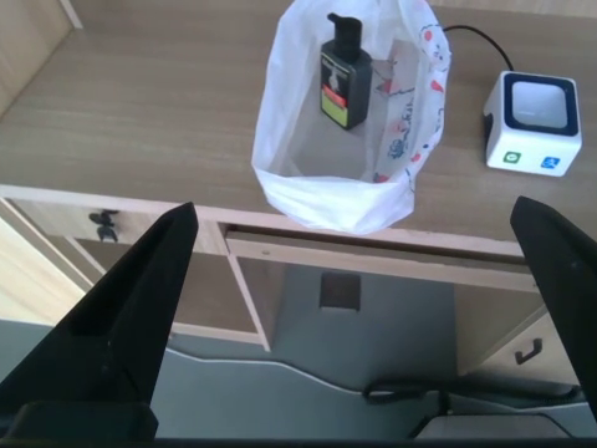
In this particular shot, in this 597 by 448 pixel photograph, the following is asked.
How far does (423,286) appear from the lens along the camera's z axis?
1.168 metres

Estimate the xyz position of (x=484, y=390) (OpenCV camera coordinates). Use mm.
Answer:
(472, 421, 998)

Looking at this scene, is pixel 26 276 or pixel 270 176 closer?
pixel 270 176

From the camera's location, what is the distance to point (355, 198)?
0.380m

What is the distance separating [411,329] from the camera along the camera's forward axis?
1.098m

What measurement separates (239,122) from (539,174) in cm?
39.2

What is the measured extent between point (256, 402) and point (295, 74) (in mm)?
842

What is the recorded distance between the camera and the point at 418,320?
3.642 ft

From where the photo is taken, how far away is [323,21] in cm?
49.2

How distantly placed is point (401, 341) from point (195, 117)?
2.674 feet

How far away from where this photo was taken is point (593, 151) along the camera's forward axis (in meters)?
0.513

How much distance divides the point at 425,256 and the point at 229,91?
36.1cm

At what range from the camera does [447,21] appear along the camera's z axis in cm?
68.2

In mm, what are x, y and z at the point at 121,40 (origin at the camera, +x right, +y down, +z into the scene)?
(-283, -294, 657)

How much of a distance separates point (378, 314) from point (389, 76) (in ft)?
2.391

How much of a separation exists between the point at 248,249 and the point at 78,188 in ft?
0.738

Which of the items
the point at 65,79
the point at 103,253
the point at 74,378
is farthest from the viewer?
the point at 103,253

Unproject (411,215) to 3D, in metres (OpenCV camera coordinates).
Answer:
(0.129, -0.009, 0.461)

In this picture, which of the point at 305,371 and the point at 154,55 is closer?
the point at 154,55

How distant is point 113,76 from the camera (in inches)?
23.91

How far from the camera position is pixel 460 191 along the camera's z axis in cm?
48.1

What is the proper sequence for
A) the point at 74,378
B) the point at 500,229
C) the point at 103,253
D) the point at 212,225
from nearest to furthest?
the point at 74,378, the point at 500,229, the point at 212,225, the point at 103,253

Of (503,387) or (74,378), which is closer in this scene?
(74,378)
